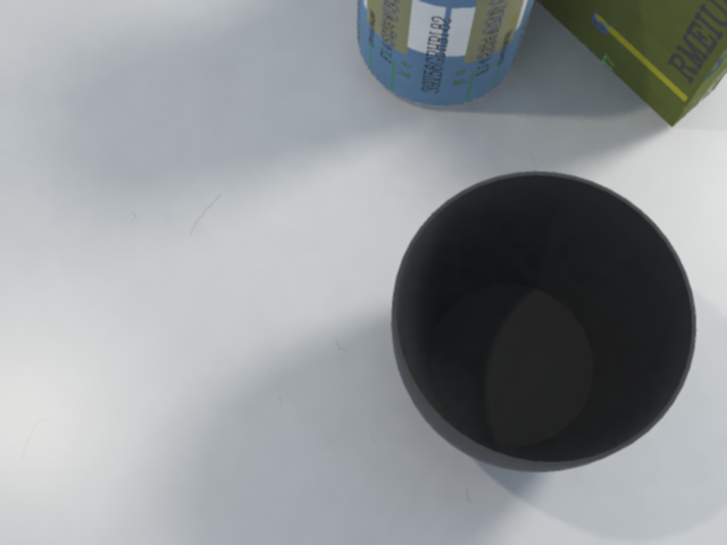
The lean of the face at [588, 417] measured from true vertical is 23°.
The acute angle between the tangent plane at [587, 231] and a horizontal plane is 82°.
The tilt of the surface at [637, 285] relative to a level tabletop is 80°.
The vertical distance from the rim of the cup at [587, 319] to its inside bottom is 7 cm.
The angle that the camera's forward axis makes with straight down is 17°.
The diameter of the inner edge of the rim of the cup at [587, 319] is 9 cm.
